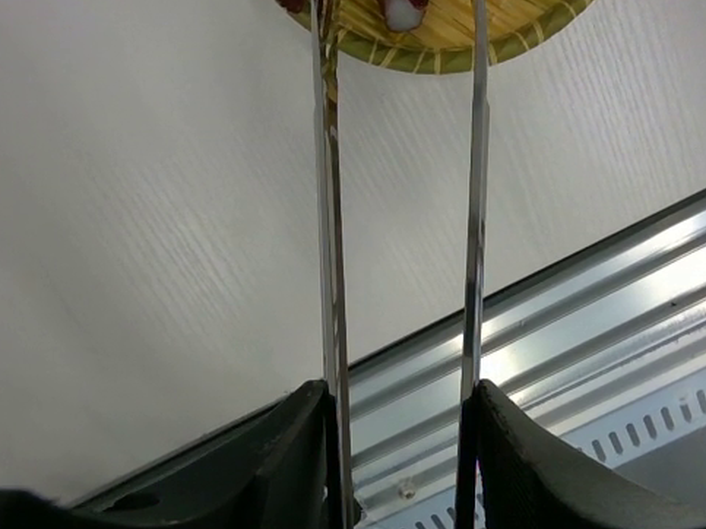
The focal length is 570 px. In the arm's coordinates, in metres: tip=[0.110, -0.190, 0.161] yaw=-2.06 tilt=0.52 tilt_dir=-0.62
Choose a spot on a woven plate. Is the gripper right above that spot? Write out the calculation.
Woven plate: at (535, 2)
Going straight down, the gripper lands at: (379, 250)
Gap right in the image ≈ 0.067 m
Gap up in the image ≈ 0.110 m
Image right, in the arm's axes = (cos(yaw), sin(yaw)) = (cos(-2.06), sin(-2.06)) = (-0.470, -0.883)
Image up, in the arm's axes = (-sin(yaw), cos(yaw)) = (0.883, -0.470)
Move = gap right · image right + gap up · image up = 0.067 · (-0.470, -0.883) + 0.110 · (0.883, -0.470) = (0.066, -0.111) m
Target = tip + move = (0.110, -0.190) + (0.066, -0.111) = (0.176, -0.301) m
Length of the move = √(0.066² + (-0.111)²) = 0.129 m
Lined up (within 0.02 m)? 0.129 ≥ 0.02, so no
